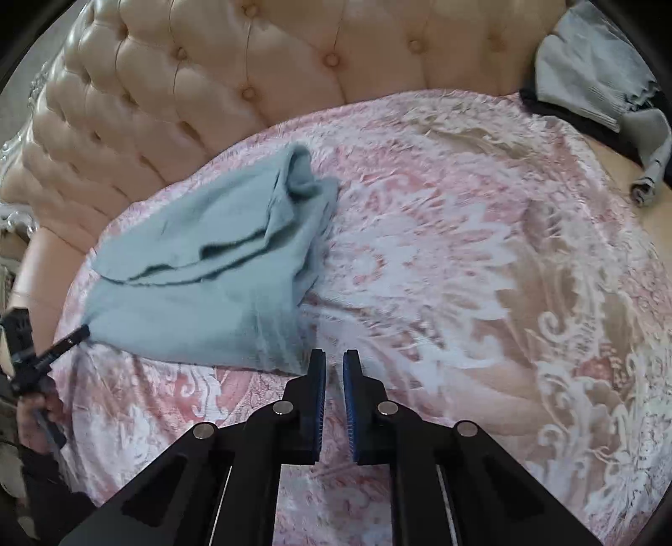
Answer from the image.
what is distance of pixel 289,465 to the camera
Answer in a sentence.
In camera coordinates, pixel 289,465 has a depth of 122 millimeters.
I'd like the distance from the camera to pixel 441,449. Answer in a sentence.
The range from the camera to pixel 441,449 is 63 millimeters.
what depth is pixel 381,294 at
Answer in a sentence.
Pixel 381,294 lies at roughly 158 millimeters from the camera.
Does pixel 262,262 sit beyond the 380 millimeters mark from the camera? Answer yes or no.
no
